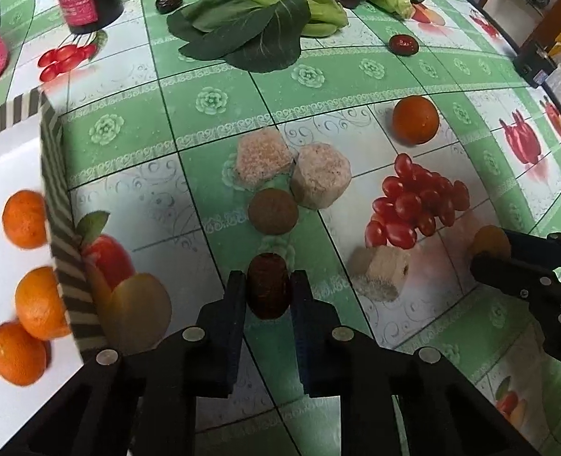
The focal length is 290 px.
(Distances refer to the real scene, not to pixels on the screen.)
d(the point at <409, 22>, the point at <409, 42>) - 87 millimeters
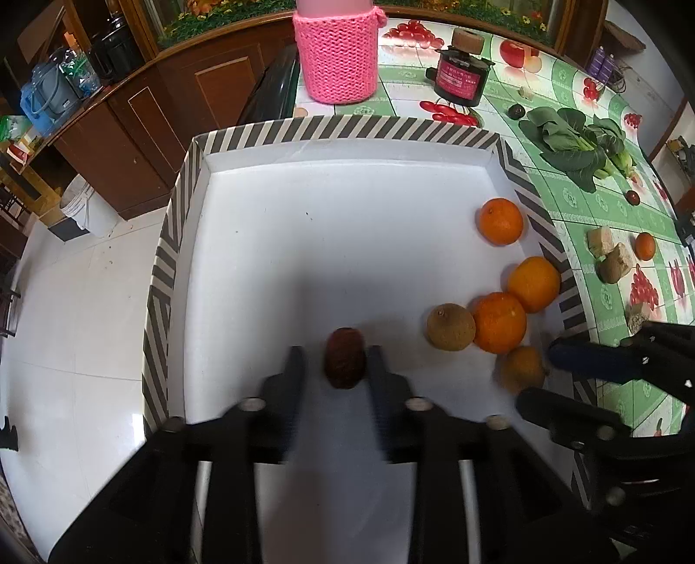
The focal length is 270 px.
d(the point at <238, 485>, the point at <299, 439>) - 72 millimeters
